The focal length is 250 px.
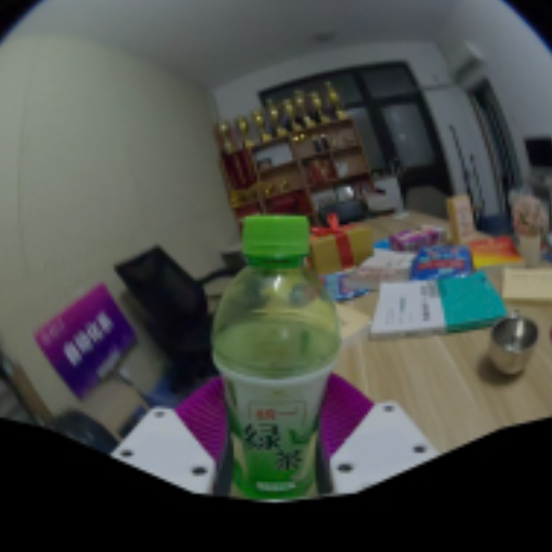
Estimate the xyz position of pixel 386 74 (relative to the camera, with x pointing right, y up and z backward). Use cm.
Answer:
(153.0, 275.4, -238.5)

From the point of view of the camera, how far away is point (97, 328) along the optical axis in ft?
3.719

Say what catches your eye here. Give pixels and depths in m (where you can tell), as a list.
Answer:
- purple sign (83,337): 1.024 m
- grey cup (512,346)
- clear plastic bottle (273,354)
- black chair (159,296): 1.331 m
- wooden table (430,384): 0.266 m

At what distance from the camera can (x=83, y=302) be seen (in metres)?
1.090

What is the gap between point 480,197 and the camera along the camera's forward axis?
2.482m

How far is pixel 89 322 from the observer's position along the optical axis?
1091mm

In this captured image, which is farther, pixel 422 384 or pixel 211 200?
pixel 211 200

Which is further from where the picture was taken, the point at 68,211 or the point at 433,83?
the point at 433,83

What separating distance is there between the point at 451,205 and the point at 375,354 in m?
0.584

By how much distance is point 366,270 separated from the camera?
67.1 centimetres

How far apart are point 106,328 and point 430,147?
3910 mm

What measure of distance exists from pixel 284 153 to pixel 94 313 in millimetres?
2743

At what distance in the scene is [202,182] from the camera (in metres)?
2.540

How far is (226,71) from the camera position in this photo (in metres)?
2.507

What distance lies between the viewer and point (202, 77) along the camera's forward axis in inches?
97.24

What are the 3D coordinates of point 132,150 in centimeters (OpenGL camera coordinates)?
(-110.9, 96.4, -156.5)

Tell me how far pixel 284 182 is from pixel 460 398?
307.6 centimetres

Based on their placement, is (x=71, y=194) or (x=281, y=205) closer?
(x=71, y=194)
